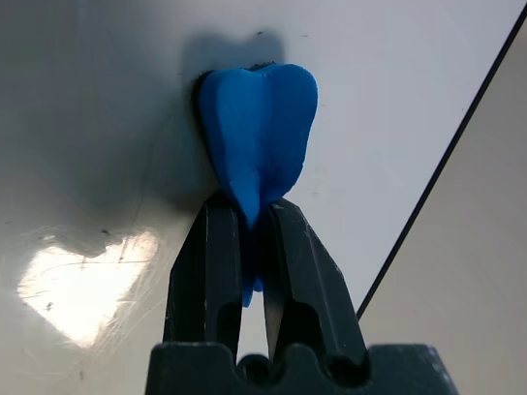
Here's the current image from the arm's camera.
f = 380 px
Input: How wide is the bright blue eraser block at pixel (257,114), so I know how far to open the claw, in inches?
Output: 1.2
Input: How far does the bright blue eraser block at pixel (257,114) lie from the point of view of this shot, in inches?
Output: 4.3
